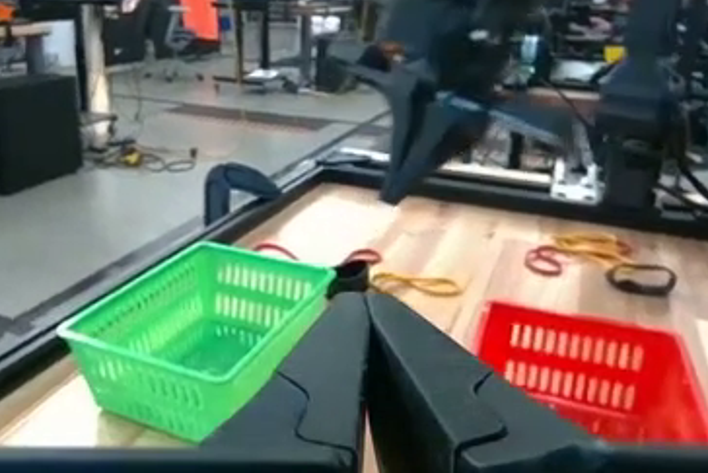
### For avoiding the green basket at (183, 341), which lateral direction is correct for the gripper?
right

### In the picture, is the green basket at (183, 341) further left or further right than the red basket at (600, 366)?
left

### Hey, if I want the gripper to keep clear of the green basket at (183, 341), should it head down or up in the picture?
up

